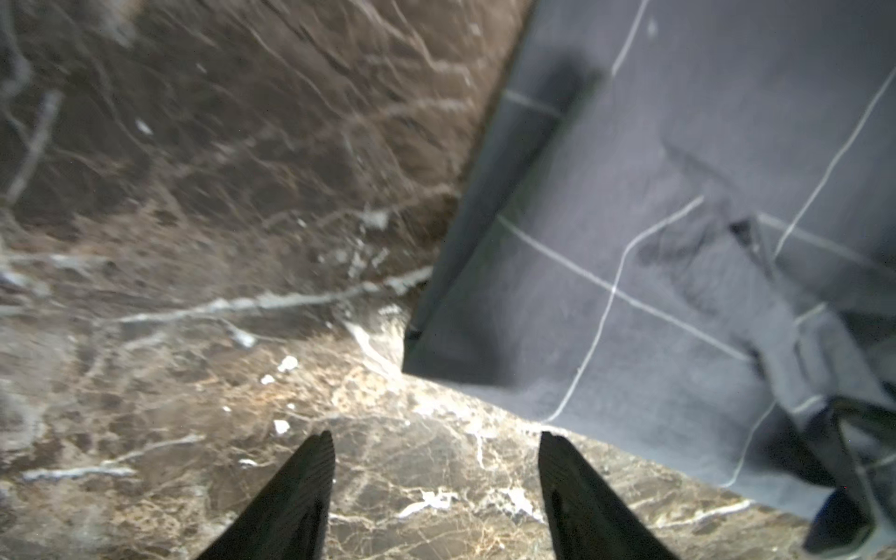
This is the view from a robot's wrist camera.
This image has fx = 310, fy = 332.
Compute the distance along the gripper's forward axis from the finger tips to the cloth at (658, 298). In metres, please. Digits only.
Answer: 0.04
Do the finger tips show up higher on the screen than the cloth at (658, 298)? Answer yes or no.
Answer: No.
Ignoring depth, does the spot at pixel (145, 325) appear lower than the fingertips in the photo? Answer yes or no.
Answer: No.
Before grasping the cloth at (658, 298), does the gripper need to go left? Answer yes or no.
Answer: No.
